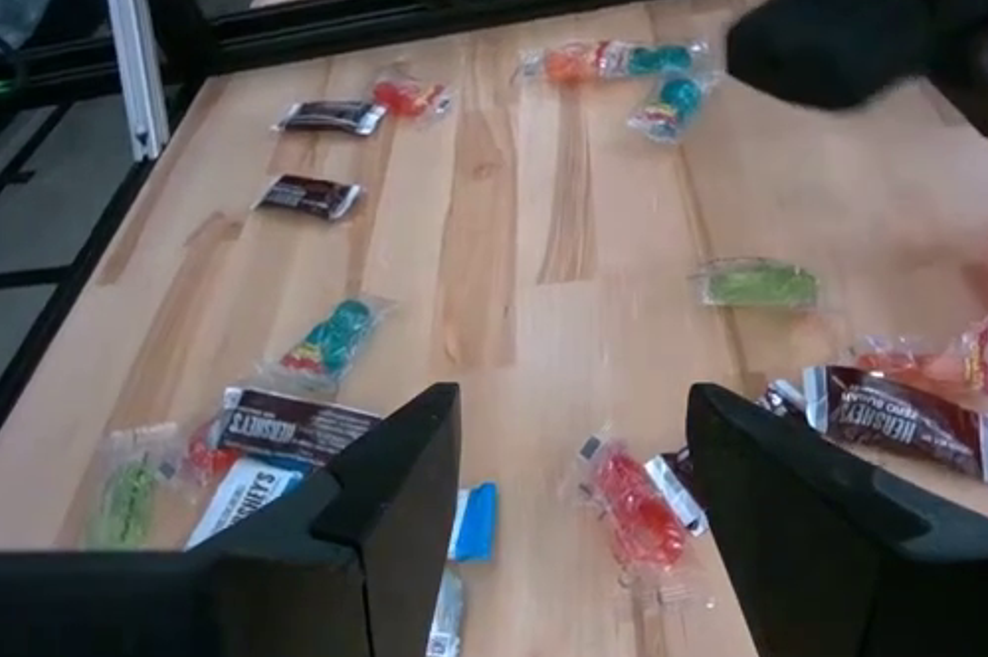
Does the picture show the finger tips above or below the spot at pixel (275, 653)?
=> Above
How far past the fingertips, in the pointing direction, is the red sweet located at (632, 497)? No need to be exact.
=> 102 millimetres
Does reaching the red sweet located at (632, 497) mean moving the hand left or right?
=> Right
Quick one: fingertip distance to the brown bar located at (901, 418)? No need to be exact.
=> 180 millimetres
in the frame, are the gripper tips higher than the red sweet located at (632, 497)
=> Yes
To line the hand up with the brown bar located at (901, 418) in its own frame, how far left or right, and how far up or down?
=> Right by 126 millimetres; down by 65 millimetres
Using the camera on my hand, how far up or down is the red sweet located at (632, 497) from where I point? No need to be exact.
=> Down by 92 millimetres
